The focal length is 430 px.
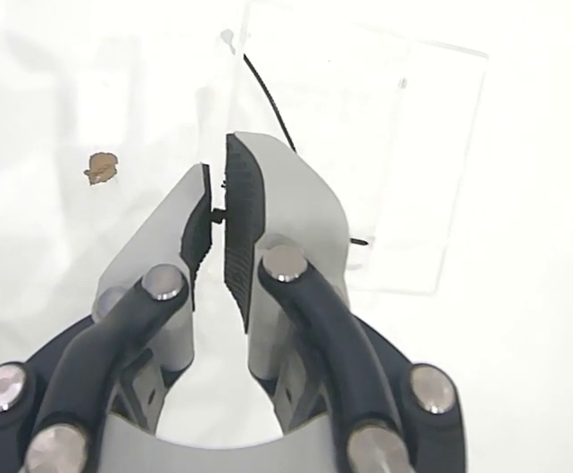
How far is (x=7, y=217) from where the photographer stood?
0.524 feet

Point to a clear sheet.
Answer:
(427,138)

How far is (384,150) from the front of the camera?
8.13 inches

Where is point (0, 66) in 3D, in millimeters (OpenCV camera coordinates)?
(-106, -60, 142)

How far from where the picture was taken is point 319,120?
19.1 centimetres

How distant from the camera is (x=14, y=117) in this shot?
0.15m

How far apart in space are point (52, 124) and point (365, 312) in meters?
0.17

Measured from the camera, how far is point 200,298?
198 millimetres

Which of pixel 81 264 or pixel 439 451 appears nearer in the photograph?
pixel 439 451

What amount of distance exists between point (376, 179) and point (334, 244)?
0.12 metres

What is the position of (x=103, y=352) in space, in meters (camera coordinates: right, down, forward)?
(-0.029, 0.018, 0.070)

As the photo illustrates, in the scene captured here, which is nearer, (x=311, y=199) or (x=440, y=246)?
(x=311, y=199)

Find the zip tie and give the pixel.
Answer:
[271,98]

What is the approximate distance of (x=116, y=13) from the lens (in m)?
0.15

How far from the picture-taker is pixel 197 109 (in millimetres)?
172

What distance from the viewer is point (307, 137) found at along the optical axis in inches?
7.55

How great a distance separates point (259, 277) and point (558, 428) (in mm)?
297

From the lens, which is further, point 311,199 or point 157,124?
point 157,124
